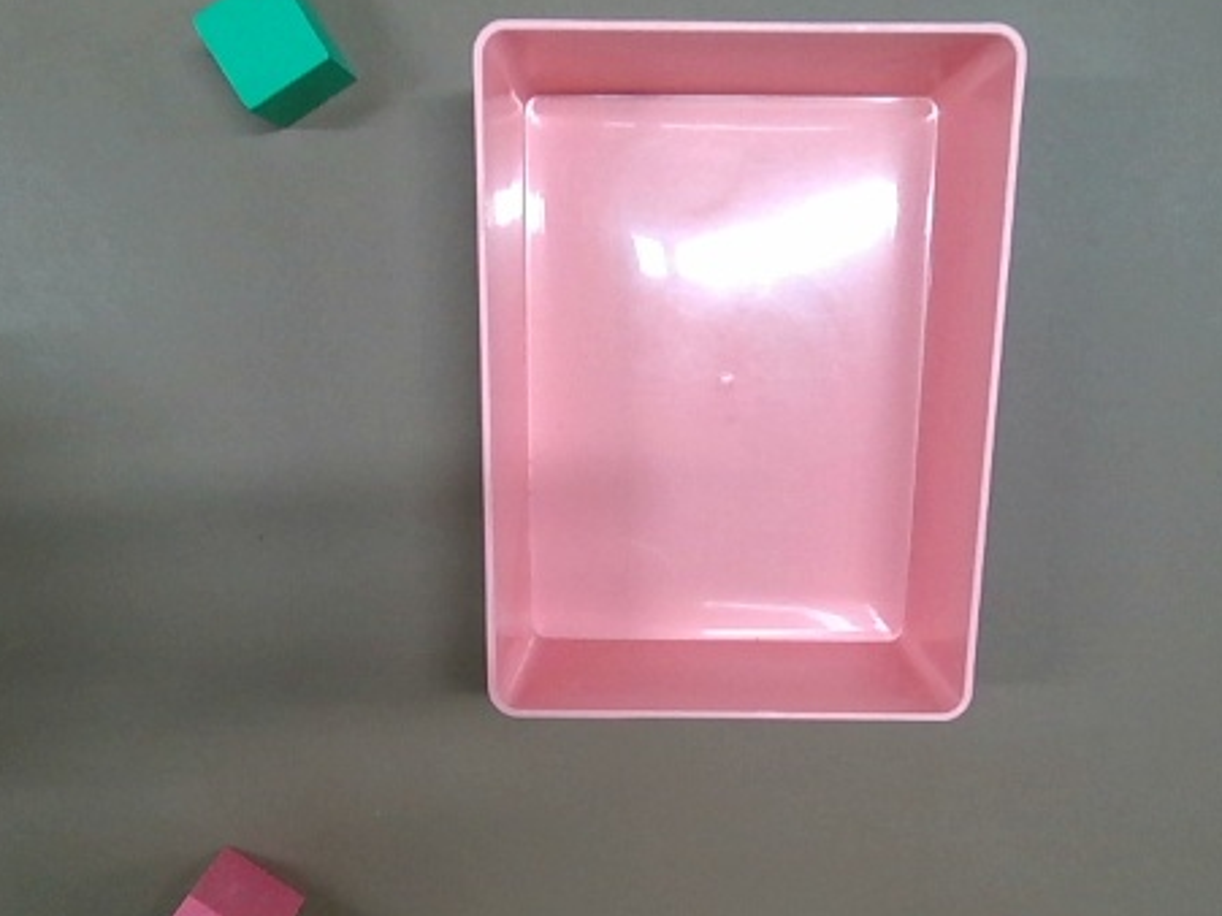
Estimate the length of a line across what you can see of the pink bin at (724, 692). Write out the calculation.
Actual size ≈ 32.3 cm
Edge pixels: (743, 716), (749, 25)
Apparent size = √((749 − 743)² + (716 − 25)²) = 691 px
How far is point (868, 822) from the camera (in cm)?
64.6
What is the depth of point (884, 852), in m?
0.65
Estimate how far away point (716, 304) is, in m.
0.57
